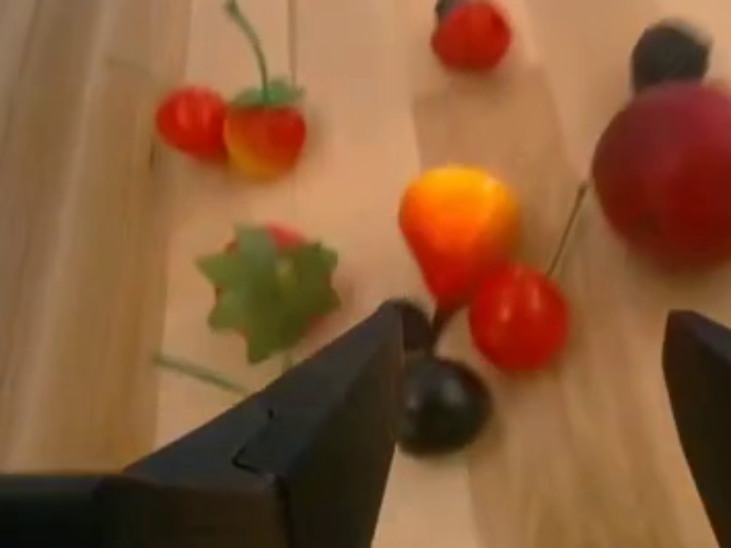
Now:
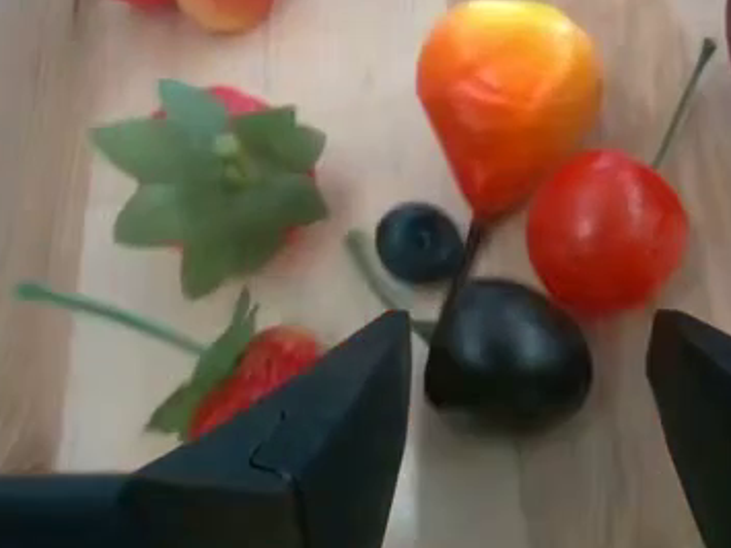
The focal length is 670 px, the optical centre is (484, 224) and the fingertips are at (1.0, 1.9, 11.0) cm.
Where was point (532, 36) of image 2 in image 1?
[471, 193]
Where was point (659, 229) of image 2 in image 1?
[550, 318]
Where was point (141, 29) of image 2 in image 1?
[202, 175]
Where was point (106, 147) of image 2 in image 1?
[204, 270]
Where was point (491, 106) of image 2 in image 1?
[446, 237]
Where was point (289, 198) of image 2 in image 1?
[316, 299]
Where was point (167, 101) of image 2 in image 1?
[239, 238]
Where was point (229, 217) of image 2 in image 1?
[277, 313]
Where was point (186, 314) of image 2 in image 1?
[242, 376]
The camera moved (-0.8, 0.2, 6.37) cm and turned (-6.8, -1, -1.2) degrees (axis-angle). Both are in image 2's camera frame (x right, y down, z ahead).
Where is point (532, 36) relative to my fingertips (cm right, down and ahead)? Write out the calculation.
In image 1: (471, 193)
Lens distortion: small
Without the rotation = (471, 193) rotated by (6.8, 1, 1.2) degrees = (484, 112)
Parallax in y = 112 - 36 = 76 px
Pixels from centre = 112 - 224 = -112 px
Depth = (focal length · move down - pixels from centre · move ahead) / parallax = (670 · 0.2 - (-112) · 6.37) / 76 = (134 - (-713.44)) / 76 = 847.44 / 76 = 11.2 cm
Right of the camera = (x - centre x) · depth / focal length = (532 - 484) · 11.2 / 670 = 0.8 cm
Down from the camera = (y - centre y) · depth / focal length = (36 - 224) · 11.2 / 670 = -3.1 cm
Offset = (right, down, depth) - fingertips = (0.8, -3.1, 11.2) - (1.0, 1.9, 11.0) = (-0.2, -5.0, 0.2) cm
Between the fingers? no
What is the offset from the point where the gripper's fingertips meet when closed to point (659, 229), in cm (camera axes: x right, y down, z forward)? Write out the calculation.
In image 1: (550, 318)
Lens distortion: small
Without the rotation = (550, 318) rotated by (6.8, 1, 1.2) degrees = (560, 239)
Parallax in x = 560 - 659 = -99 px
Pixels from centre = 560 - 484 = 76 px
Depth = (focal length · move right - pixels from centre · move ahead) / parallax = (670 · (-0.8) - 76 · 6.37) / (-99) = (-536 - 484.12) / (-99) = -1020.12 / (-99) = 10.3 cm
Right of the camera = (x - centre x) · depth / focal length = (659 - 484) · 10.3 / 670 = 2.7 cm
Down from the camera = (y - centre y) · depth / focal length = (229 - 224) · 10.3 / 670 = 0.1 cm
Offset = (right, down, depth) - fingertips = (2.7, 0.1, 10.3) - (1.0, 1.9, 11.0) = (1.7, -1.8, -0.7) cm
Between the fingers? no
